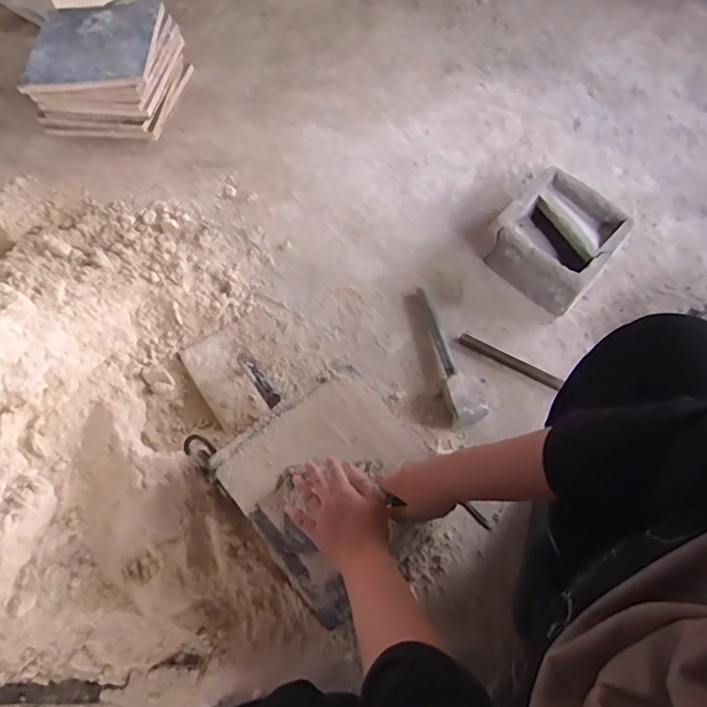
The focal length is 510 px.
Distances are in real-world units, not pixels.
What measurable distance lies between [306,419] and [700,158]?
1133 millimetres

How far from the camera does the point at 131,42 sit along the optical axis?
3.237ft

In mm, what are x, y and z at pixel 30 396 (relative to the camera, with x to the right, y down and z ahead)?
(-459, 62, 727)

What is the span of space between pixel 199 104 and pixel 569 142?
0.84 metres

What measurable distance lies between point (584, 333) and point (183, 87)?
1.01 m

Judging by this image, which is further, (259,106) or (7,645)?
(259,106)

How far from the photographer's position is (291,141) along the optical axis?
1.10 metres

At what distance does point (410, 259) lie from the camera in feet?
3.22

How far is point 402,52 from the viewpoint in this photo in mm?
1223

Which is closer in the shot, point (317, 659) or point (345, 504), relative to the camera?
point (345, 504)

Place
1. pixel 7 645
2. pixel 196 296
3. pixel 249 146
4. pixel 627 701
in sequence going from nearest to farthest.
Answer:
pixel 627 701, pixel 7 645, pixel 196 296, pixel 249 146

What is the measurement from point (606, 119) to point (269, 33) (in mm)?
853

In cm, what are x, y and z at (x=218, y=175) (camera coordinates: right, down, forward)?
(-28.1, -37.0, 106.8)

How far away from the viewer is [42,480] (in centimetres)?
70.8

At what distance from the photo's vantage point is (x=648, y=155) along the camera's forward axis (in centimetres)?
118.4

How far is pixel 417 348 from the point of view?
34.87 inches

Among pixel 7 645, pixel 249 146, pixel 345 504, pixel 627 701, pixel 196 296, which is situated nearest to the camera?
pixel 627 701

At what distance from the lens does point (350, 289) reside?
952 millimetres

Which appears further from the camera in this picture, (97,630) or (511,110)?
(511,110)

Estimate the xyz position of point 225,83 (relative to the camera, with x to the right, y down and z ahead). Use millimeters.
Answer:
(-296, -625, 1187)

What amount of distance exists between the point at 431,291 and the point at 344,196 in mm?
268

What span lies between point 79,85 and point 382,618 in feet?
3.45

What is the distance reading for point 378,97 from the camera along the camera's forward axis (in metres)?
1.15
